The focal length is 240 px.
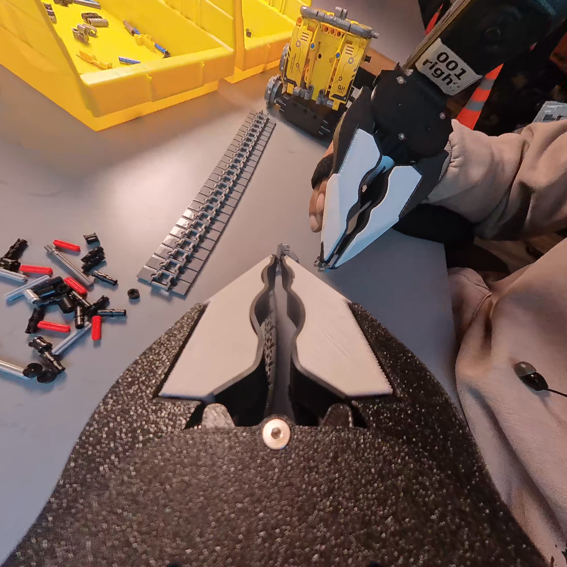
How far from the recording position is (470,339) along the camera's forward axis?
9.43 inches

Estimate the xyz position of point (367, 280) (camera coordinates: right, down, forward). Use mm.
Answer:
(92, -3, 260)

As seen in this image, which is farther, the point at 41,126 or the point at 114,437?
the point at 41,126

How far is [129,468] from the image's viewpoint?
4.7 cm

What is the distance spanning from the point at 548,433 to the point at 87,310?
0.329m

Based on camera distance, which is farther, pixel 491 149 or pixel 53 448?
pixel 491 149

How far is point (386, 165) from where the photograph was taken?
0.669 ft

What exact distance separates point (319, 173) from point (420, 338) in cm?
19.2

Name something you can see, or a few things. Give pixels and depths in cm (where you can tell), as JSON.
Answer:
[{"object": "single link", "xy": [319, 266]}, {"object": "grey table", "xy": [92, 172], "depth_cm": 21.5}, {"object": "yellow bin", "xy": [147, 83], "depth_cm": 23.0}, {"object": "yellow toy vehicle", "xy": [319, 70], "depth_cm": 31.2}, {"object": "long flat track strip", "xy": [211, 202], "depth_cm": 24.0}]

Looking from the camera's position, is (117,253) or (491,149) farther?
(491,149)

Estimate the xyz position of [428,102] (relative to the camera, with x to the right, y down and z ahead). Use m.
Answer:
(0.113, -0.141, 0.186)

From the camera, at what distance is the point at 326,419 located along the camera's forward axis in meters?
0.058

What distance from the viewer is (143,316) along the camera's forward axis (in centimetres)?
17.3

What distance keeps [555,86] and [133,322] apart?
4037mm

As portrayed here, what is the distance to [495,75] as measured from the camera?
1.692 meters

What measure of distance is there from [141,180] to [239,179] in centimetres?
9.6

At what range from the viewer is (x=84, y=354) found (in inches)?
5.96

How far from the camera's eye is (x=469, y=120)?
1867 mm
